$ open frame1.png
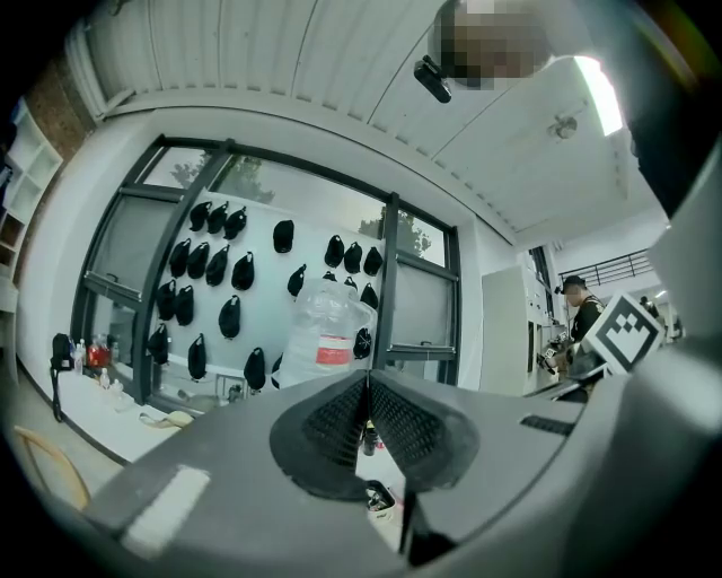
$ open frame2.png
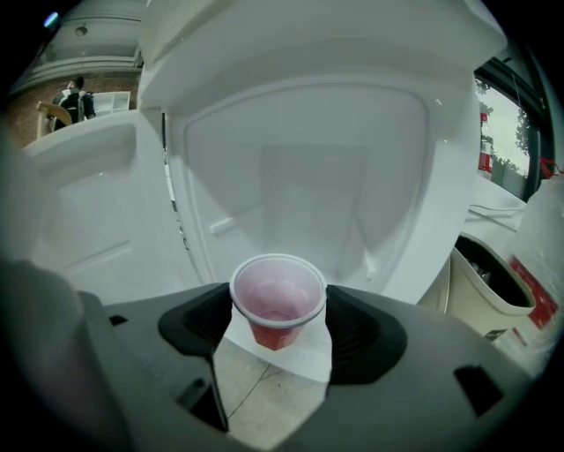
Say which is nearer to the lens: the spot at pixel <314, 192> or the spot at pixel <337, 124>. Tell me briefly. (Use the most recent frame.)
The closer one is the spot at pixel <337, 124>.
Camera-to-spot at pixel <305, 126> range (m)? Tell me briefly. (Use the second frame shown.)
Roughly 0.19 m.
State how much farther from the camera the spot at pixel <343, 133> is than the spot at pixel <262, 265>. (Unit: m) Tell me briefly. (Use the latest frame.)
by 0.08 m
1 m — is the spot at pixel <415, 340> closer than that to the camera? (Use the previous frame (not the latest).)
Nope.
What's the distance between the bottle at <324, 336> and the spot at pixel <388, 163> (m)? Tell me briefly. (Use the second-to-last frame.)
About 1.52 m.
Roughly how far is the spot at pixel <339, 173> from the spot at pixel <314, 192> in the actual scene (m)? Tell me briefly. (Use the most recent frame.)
I'd say 0.06 m.
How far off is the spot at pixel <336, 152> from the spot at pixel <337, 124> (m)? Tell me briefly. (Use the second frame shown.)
Estimated: 0.04 m.
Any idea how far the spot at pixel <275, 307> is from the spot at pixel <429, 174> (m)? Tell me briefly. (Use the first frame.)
I get 1.80 m.
